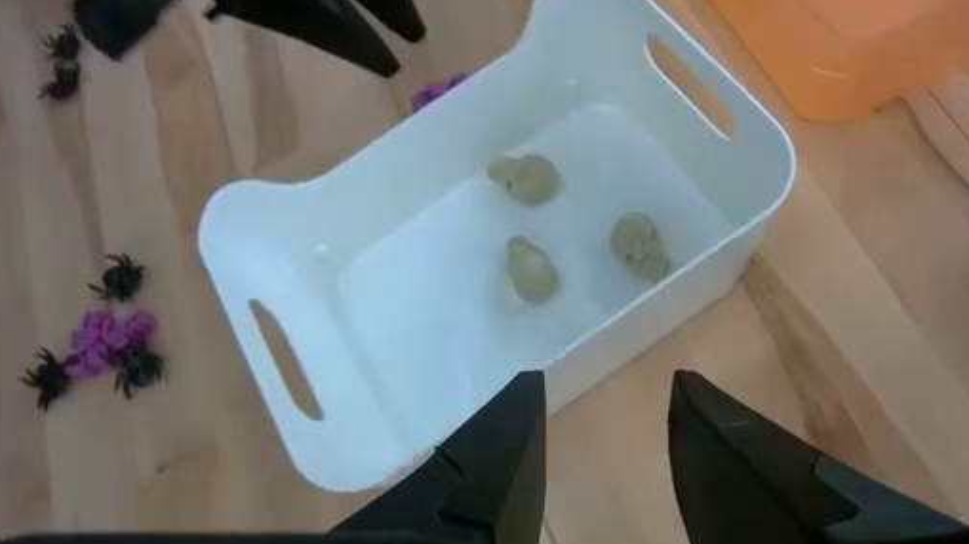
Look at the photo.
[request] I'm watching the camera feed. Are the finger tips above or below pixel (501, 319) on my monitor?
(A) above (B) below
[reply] (B)
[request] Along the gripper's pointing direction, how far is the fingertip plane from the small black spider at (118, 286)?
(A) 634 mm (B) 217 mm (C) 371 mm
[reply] (B)
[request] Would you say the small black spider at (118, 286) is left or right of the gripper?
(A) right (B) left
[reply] (B)
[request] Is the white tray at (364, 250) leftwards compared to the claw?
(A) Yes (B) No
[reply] (A)
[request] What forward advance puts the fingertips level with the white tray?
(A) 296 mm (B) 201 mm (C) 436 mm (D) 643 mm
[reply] (B)
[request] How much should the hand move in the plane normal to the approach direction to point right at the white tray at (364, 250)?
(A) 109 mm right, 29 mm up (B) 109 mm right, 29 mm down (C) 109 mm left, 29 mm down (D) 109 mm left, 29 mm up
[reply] (C)
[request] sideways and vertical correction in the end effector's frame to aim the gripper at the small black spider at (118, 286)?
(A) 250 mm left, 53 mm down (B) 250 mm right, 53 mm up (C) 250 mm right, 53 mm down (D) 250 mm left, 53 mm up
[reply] (A)
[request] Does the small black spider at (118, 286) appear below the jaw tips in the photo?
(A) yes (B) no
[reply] (B)
